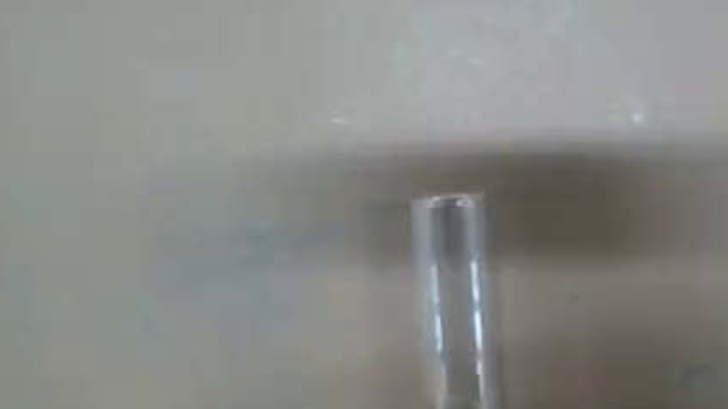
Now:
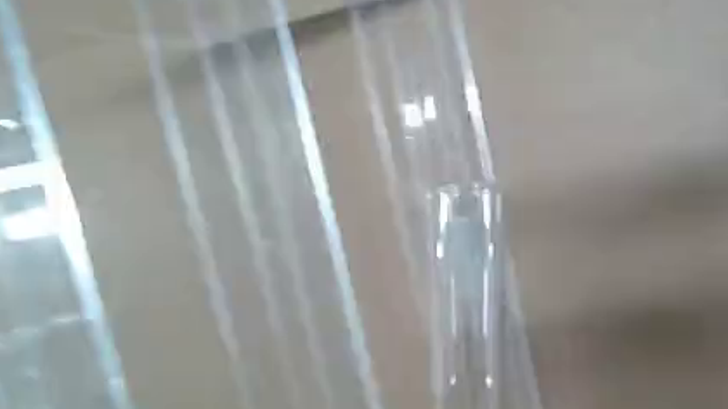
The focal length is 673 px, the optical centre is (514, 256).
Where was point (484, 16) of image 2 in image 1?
out of view
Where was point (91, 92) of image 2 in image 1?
out of view
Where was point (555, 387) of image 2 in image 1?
out of view
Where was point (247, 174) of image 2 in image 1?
out of view
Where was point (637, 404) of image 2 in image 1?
out of view
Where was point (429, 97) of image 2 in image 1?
out of view
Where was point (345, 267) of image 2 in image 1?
out of view
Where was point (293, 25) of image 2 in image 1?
out of view
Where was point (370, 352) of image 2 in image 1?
out of view
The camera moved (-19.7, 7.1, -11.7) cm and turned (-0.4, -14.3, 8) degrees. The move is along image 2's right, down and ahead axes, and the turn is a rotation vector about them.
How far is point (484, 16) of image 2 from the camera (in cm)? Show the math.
Match in image 1: out of view, so can't triangulate
Depth ~ 34.3 cm
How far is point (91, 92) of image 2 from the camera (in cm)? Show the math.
Match in image 1: out of view, so can't triangulate
Depth ~ 40.9 cm
